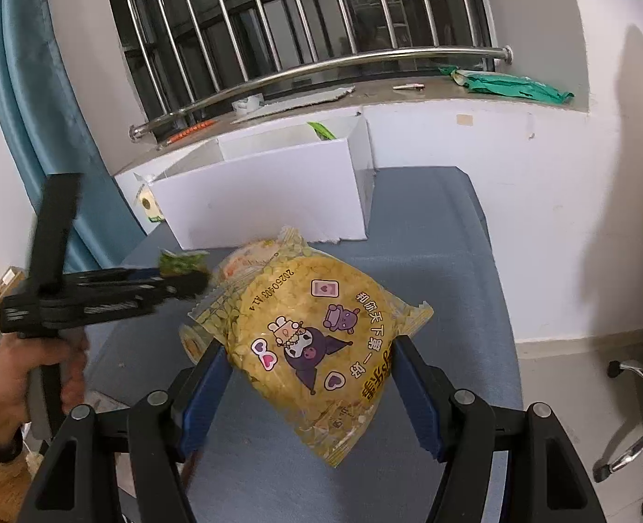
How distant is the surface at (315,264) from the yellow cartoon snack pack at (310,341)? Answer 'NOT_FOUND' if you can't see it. Straight line: 0.036 meters.
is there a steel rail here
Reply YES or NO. YES
